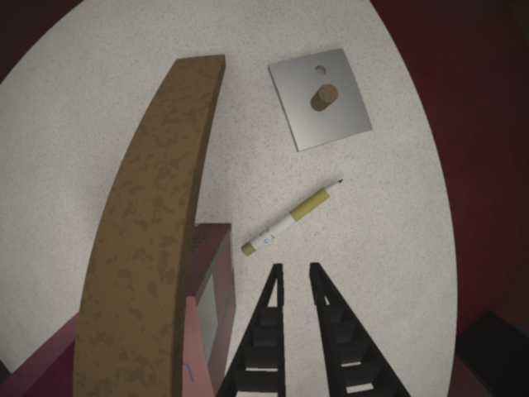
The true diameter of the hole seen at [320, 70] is 0.9 cm.
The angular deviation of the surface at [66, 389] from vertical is 0°.
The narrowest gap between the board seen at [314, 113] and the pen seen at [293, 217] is 3.1 cm.
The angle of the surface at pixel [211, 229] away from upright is 0°.
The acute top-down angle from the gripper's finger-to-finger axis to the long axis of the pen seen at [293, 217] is 36°.
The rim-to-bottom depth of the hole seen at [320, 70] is 0.8 cm.
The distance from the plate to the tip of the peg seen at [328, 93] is 3.0 cm.
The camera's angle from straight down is 9°.
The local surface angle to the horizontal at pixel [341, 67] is 0°.
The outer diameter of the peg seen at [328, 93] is 1.3 cm.
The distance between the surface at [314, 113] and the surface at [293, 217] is 8.2 cm.
